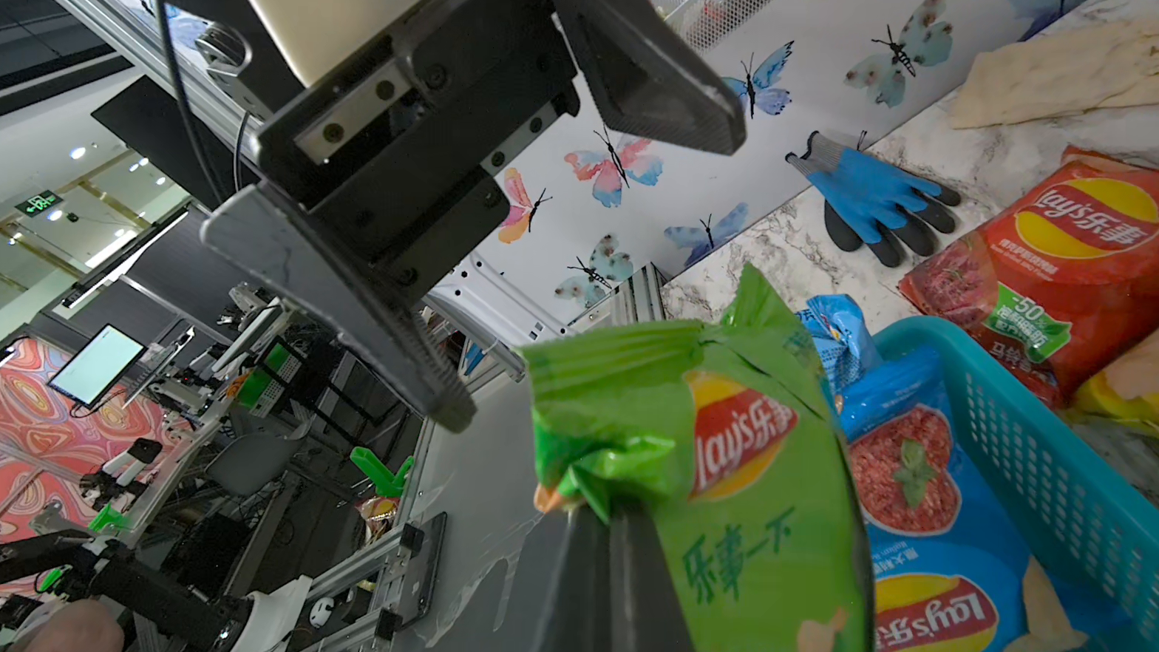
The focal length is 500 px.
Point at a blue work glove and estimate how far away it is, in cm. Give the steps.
Location: (876, 197)
Endpoints: (845, 250), (883, 161)
Apparent size = √((883 − 845)² + (250 − 161)²) = 97 px
Real size ≈ 11.7 cm
Distance = focal length × real size ÷ apparent size = 500 × 11.7 ÷ 97 = 60.3 cm
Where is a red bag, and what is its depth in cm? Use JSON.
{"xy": [1073, 273], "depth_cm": 35.9}
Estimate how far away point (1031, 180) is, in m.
0.500
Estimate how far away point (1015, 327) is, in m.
0.371
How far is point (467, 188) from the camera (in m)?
0.172
